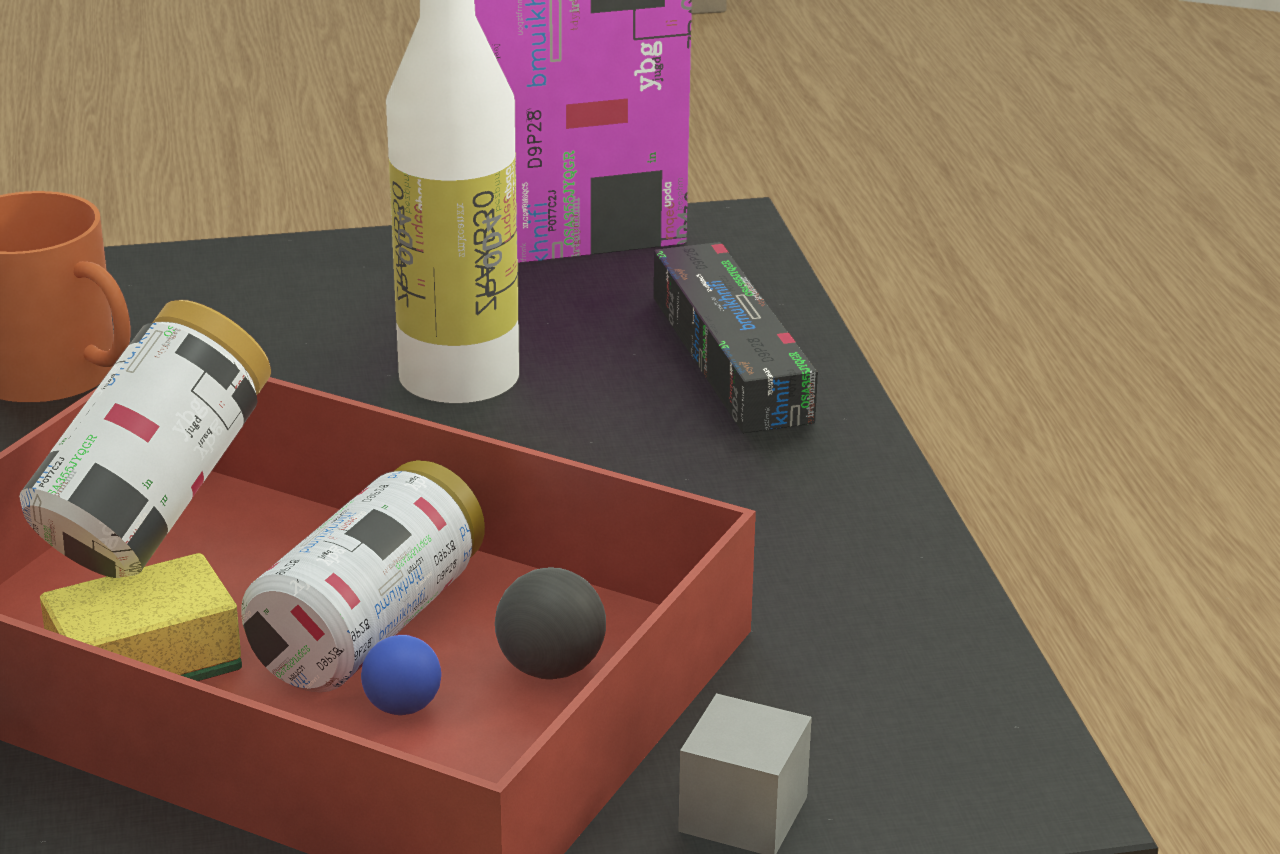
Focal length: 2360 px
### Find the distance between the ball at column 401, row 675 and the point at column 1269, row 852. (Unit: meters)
Looks like 1.4 m.

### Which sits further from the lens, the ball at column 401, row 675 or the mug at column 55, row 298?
The mug is further.

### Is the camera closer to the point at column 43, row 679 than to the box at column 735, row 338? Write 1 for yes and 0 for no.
1

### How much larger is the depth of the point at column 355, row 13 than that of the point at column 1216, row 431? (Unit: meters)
It's 1.3 m farther away.

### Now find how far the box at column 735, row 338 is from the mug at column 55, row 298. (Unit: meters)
approx 0.4 m

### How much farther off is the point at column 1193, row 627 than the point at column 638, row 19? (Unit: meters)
1.1 m farther.

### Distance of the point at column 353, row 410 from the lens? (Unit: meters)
It's roughly 1.3 m from the lens.

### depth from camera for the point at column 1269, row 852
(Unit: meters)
Depth: 2.3 m.

